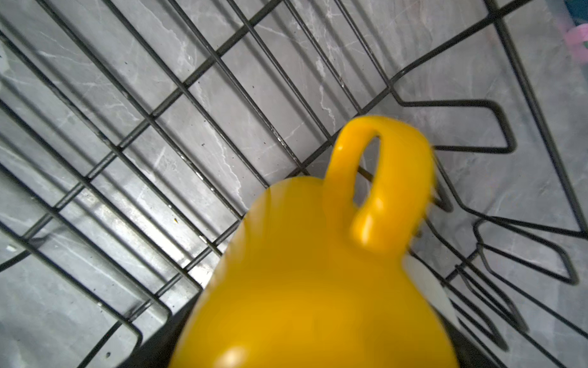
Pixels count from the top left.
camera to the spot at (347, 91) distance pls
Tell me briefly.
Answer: About 15.5 cm from the camera.
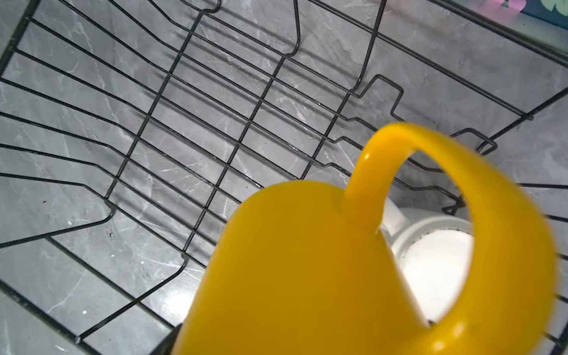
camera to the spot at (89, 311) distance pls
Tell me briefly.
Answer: About 32.6 cm from the camera.
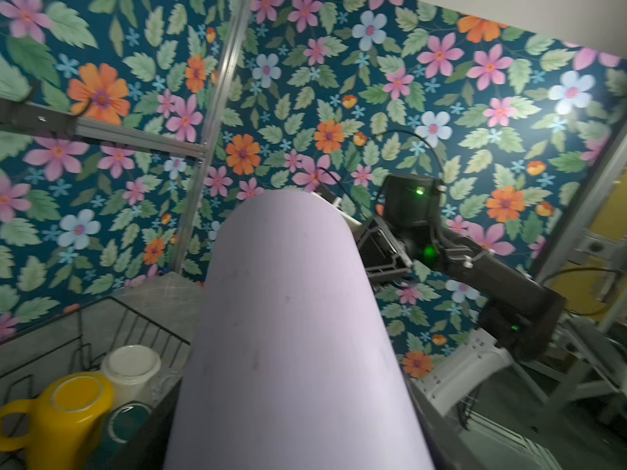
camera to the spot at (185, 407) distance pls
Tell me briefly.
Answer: About 6.2 cm from the camera.
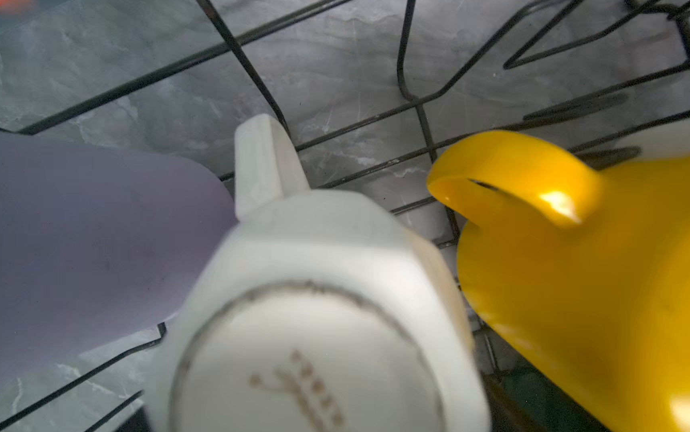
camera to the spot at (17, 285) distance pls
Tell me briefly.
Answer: About 5.8 cm from the camera.
